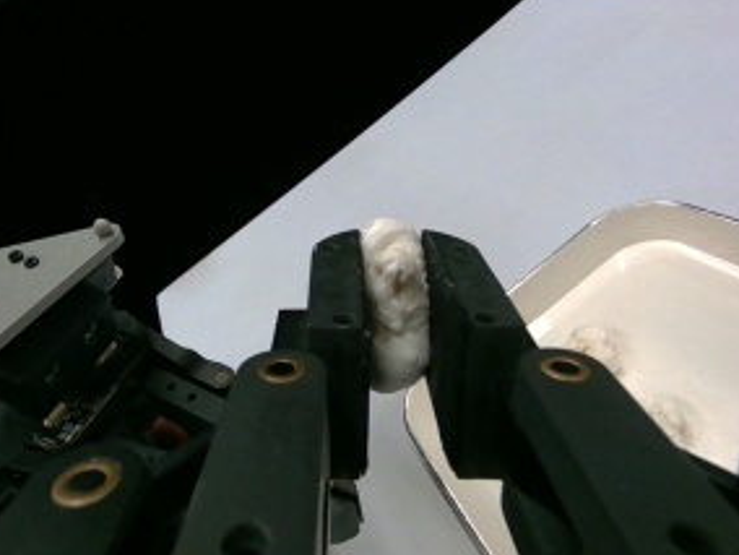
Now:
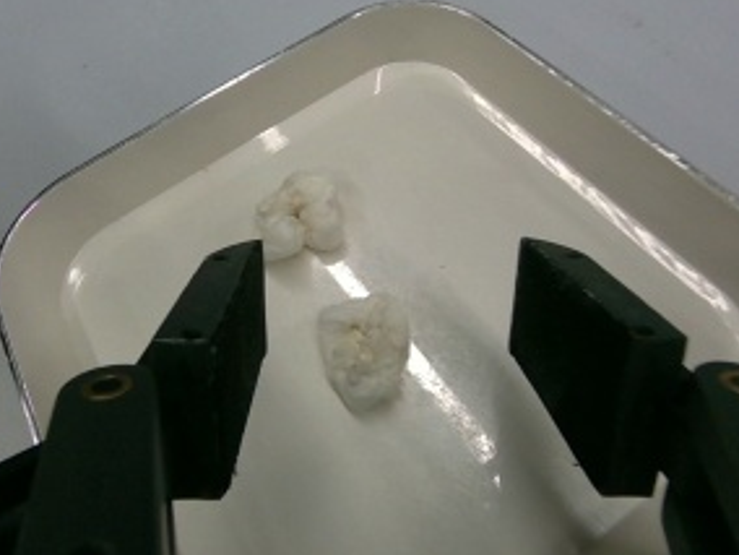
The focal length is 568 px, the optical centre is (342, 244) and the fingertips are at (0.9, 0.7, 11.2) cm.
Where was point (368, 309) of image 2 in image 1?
[648, 404]
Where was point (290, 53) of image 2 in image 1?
[554, 257]
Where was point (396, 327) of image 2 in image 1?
[672, 413]
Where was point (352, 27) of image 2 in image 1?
[593, 231]
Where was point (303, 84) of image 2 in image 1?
[568, 273]
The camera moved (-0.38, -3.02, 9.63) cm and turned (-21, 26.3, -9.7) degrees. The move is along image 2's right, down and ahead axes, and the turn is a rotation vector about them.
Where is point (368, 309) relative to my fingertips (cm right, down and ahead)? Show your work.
In image 1: (648, 404)
Lens distortion: small
With the camera's turn undone = (648, 404) rotated by (21, -26.3, 9.7) degrees = (346, 205)
Disparity in y = 205 - 309 = -104 px
Pixels from centre = 205 - 244 = -39 px
Depth = (focal length * move down - pixels from centre * move ahead) / disparity = (568 * (-3.02) - (-39) * 9.63) / (-104) = (-1715.36 - (-375.57)) / (-104) = -1339.79 / (-104) = 12.9 cm
Right of the camera = (x - centre x) * depth / focal length = (368 - 342) * 12.9 / 568 = 0.6 cm
Down from the camera = (y - centre y) * depth / focal length = (309 - 244) * 12.9 / 568 = 1.5 cm
Offset = (right, down, depth) - fingertips = (0.6, 1.5, 12.9) - (0.9, 0.7, 11.2) = (-0.3, 0.8, 1.7) cm
If I closed now, would that point be between the fingertips? maybe
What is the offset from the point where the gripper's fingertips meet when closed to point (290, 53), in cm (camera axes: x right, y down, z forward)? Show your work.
In image 1: (554, 257)
Lens distortion: small, but the parallax is too slight for a reliable depth
Depth ≈ 16.7 cm
Right of the camera = (x - centre x) * depth / focal length = (290 - 342) * 16.7 / 568 = -1.5 cm
Down from the camera = (y - centre y) * depth / focal length = (53 - 244) * 16.7 / 568 = -5.6 cm
Offset = (right, down, depth) - fingertips = (-1.5, -5.6, 16.7) - (0.9, 0.7, 11.2) = (-2.4, -6.3, 5.5) cm
If I closed now, would that point be between the fingertips? no
